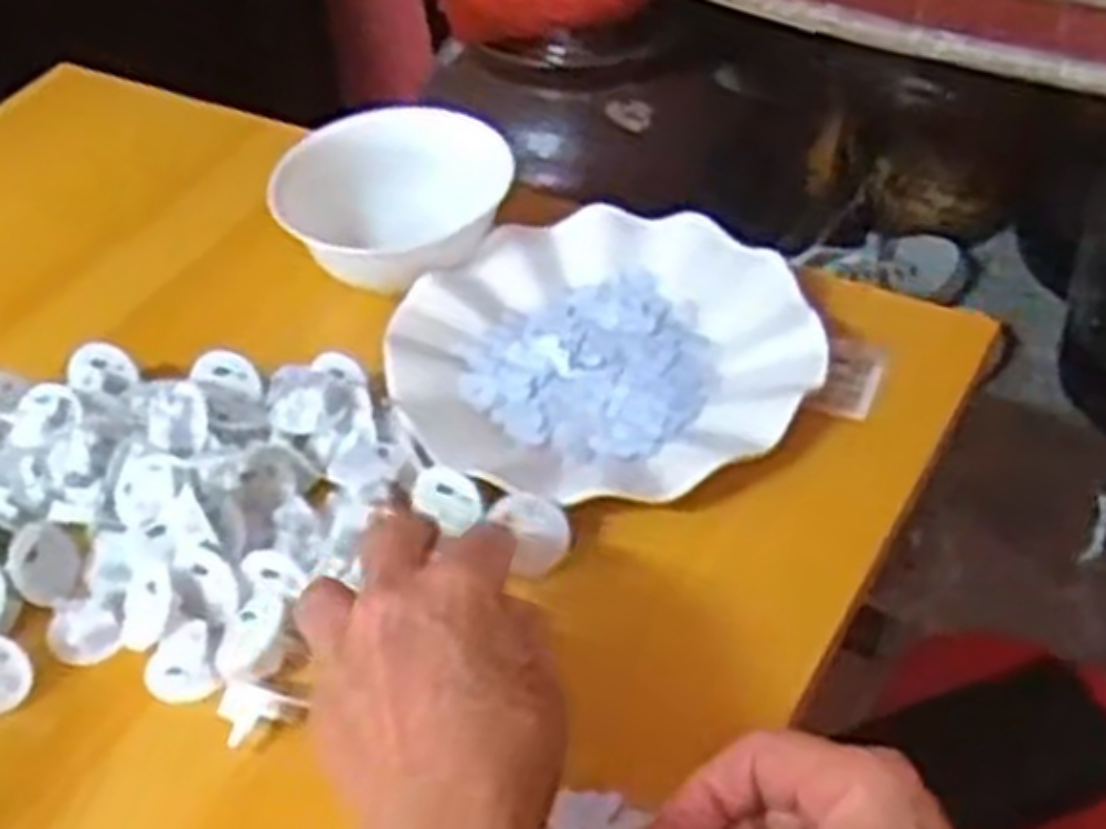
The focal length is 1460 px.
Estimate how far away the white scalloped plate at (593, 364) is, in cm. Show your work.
Edge pixels: (384, 356), (830, 356)
True size: about 19.7 cm
Size in pixels = 830 - 384 = 446 px
Depth = focal length * true size / size in pixels = 1460 * 19.7 / 446 = 64.5 cm
